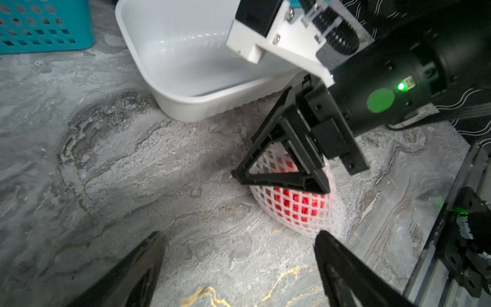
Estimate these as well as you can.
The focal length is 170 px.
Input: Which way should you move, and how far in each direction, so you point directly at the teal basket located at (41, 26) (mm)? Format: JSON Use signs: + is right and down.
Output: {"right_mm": -207, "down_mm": -111}
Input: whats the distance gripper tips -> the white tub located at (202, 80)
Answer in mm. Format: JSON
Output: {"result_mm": 226}
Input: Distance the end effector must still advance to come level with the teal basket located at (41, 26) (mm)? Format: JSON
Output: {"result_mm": 148}
